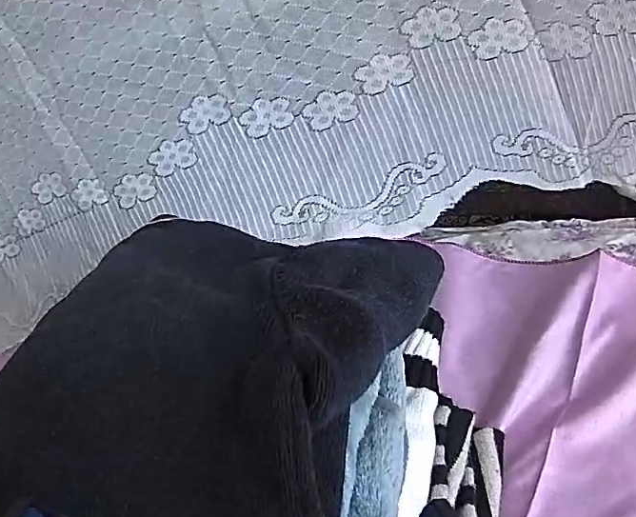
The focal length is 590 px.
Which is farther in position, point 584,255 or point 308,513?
point 584,255

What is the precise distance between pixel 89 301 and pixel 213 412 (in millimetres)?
110

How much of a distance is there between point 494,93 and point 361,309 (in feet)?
1.181

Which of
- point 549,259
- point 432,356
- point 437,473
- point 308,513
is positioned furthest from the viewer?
point 549,259

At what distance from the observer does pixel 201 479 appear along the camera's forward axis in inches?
6.90

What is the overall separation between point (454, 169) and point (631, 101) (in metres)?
0.186

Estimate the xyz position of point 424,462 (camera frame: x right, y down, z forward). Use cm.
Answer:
(6.3, 11.3, 31.5)

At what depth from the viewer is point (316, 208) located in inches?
23.06

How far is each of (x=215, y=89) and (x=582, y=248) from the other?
0.370 metres

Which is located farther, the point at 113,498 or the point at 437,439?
the point at 437,439

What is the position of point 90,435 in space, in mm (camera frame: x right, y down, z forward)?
(-82, 63, 193)

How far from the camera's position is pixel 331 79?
527 millimetres

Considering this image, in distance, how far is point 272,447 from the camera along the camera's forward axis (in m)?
0.169

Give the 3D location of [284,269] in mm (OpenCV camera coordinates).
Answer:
(-16, 5, 275)

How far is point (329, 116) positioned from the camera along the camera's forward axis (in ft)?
1.787

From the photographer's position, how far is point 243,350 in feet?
0.737

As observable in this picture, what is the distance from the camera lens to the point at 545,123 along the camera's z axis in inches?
19.99

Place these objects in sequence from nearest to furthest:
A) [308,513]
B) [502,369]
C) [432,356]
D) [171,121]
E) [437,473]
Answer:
[308,513] < [437,473] < [432,356] < [502,369] < [171,121]

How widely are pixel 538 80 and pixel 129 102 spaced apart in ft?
1.294

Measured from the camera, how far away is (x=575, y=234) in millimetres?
524

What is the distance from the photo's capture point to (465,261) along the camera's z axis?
1.696ft

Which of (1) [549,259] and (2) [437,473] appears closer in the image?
(2) [437,473]

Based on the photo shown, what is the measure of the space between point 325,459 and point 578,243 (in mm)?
413
